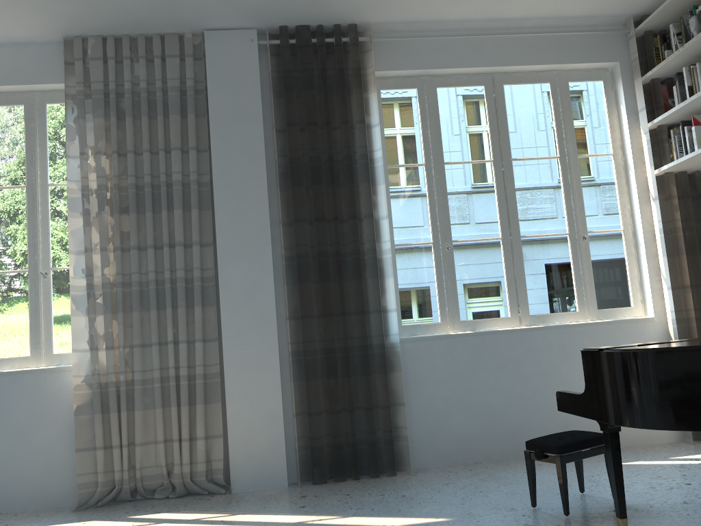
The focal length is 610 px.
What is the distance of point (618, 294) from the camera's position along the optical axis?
15.2 ft

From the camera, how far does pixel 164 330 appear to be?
13.6ft

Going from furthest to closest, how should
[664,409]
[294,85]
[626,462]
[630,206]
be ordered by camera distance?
[630,206]
[294,85]
[626,462]
[664,409]

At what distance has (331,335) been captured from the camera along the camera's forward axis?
13.7 feet

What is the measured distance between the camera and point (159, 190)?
4.27m

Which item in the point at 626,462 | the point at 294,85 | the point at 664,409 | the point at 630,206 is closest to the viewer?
the point at 664,409

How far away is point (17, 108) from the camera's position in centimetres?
439

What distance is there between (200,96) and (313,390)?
225 centimetres

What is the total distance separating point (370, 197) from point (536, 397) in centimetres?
187

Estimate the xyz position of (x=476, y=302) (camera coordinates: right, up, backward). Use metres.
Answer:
(0.94, -0.24, -4.53)

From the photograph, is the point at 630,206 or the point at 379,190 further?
the point at 630,206

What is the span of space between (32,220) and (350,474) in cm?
286

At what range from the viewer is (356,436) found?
13.5ft

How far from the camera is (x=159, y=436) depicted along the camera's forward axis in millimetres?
3998

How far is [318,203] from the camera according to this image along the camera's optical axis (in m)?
4.27

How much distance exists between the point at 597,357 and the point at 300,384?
7.38 feet

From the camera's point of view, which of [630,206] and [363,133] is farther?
[630,206]

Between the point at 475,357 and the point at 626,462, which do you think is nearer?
the point at 626,462

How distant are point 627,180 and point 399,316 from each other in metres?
2.11

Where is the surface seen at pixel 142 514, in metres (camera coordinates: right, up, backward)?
(-1.25, -1.47, -3.66)

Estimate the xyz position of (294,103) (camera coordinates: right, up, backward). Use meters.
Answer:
(-0.40, 1.19, -4.34)

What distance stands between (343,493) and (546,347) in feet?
5.95

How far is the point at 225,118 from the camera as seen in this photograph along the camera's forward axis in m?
4.29
